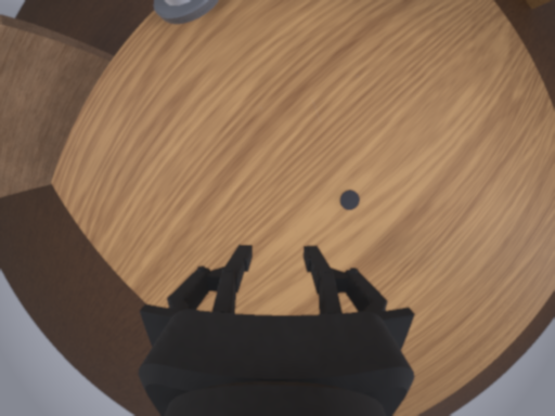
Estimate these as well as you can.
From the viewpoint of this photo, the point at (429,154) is 22.2 centimeters away.
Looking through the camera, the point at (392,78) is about 20.4 centimeters away.
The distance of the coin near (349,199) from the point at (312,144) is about 7.2 centimeters.
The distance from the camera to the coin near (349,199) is 23.9 centimeters.
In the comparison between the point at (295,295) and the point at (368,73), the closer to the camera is the point at (368,73).
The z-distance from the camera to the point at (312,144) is 22.9 centimeters.
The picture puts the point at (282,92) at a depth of 21.8 centimeters.
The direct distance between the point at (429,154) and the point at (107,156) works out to 41.2 centimeters.
